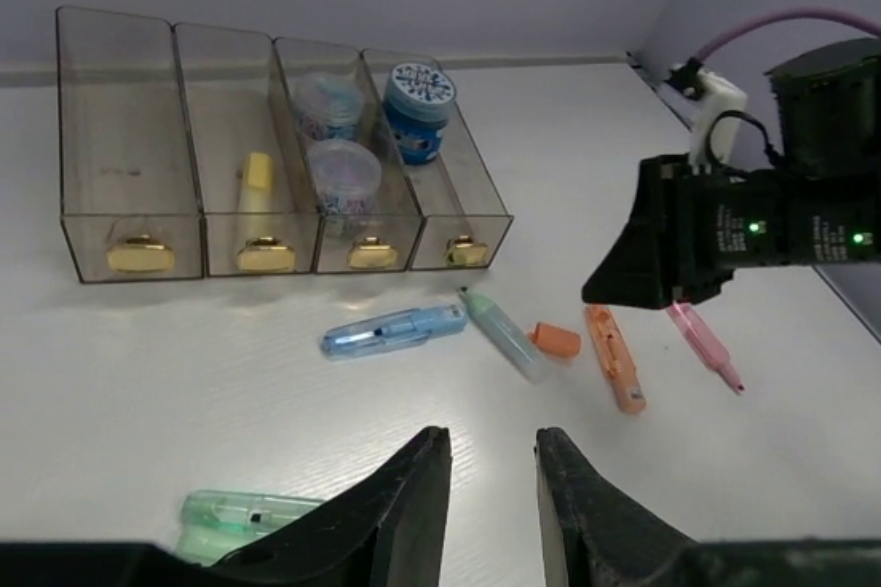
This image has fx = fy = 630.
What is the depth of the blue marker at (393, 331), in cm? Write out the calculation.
Actual span: about 11.8 cm
Endpoints: (321, 346), (466, 317)
Span in pixels = sqrt((466 - 321)^2 + (346 - 317)^2) = 148 px
Distance = focal length * actual span / span in pixels = 630 * 11.8 / 148 = 50.2 cm
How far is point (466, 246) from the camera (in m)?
0.52
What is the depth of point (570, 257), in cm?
62.0
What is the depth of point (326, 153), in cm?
50.2
